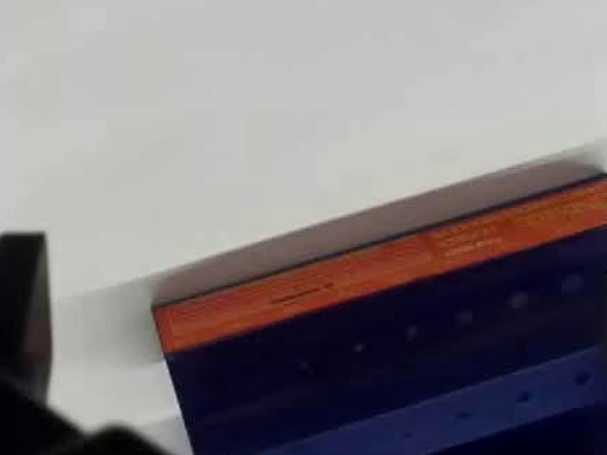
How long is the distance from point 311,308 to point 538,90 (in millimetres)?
114

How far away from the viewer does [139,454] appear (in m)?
0.091

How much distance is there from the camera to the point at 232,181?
368mm

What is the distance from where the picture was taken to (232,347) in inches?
14.77

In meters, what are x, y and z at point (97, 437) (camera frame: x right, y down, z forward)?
(-0.019, 0.020, 0.093)

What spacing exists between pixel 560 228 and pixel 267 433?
13.6cm

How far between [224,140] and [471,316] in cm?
11.3

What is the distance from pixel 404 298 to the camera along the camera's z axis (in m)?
0.388

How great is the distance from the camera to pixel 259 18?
0.336 m

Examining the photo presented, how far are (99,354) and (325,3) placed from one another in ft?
0.510

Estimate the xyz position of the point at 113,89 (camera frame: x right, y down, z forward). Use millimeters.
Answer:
(-63, -46, 332)

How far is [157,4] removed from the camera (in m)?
0.318

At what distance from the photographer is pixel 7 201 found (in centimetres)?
34.2

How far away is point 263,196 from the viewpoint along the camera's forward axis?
37.4 cm

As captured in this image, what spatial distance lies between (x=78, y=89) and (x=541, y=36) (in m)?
0.165

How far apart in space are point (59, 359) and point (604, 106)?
22.5 cm

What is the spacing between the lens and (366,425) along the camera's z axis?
0.365 metres

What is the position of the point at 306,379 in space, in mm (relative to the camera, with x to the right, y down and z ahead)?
(0, 56, 374)
